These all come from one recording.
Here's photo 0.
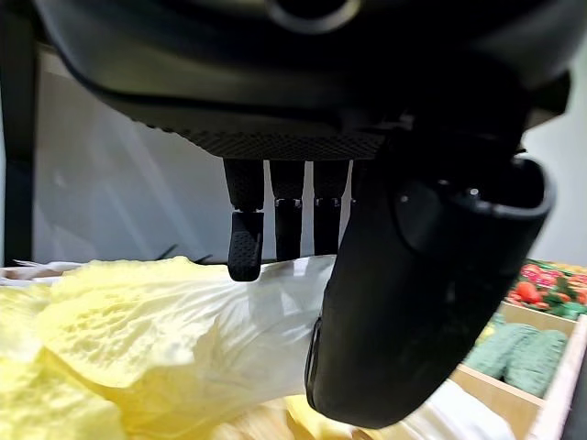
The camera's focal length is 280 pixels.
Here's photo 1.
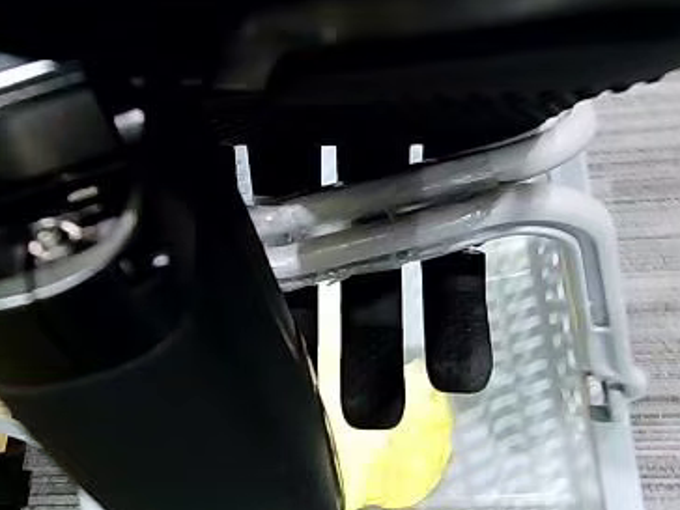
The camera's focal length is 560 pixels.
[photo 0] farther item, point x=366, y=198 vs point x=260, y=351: point x=260, y=351
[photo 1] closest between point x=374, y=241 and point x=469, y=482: point x=374, y=241
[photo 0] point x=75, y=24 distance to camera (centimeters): 3.9
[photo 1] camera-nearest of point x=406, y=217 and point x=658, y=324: point x=406, y=217
